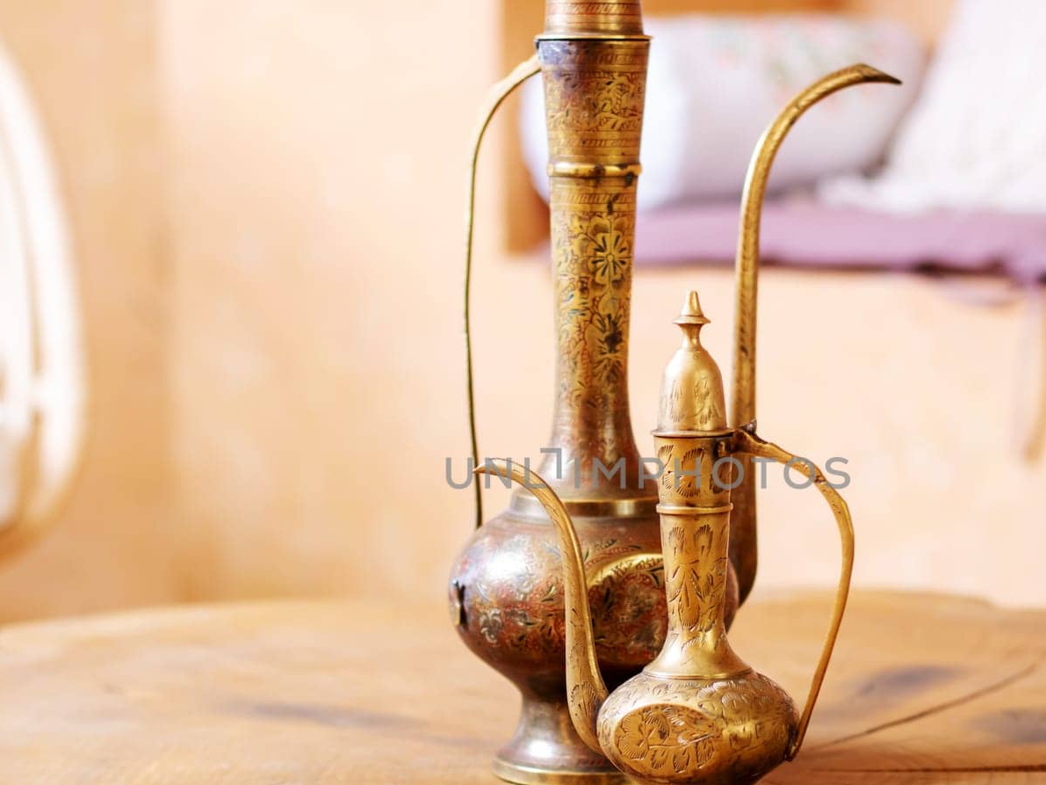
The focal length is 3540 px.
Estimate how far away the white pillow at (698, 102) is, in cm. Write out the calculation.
Edge pixels: (519, 135), (925, 69)
Real size ~ 33.8 cm
Size in the image = sqrt((925 - 519)**2 + (135 - 69)**2) = 411 px
Distance = focal length * real size / size in the image = 3540 * 33.8 / 411 = 291.1 cm
